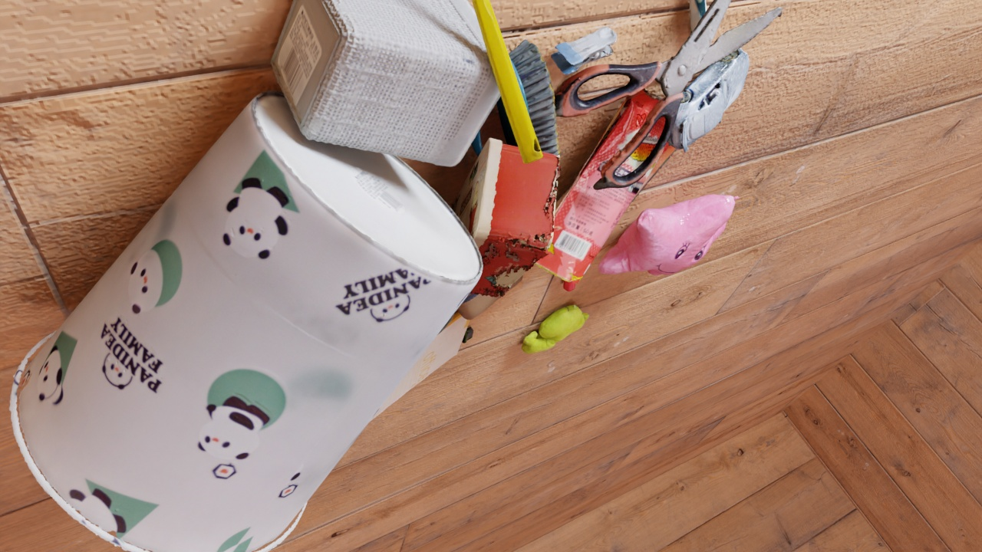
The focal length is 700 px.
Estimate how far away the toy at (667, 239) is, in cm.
88.7
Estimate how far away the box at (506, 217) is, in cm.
60.4
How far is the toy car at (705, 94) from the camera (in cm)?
69.2
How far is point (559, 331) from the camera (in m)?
0.999
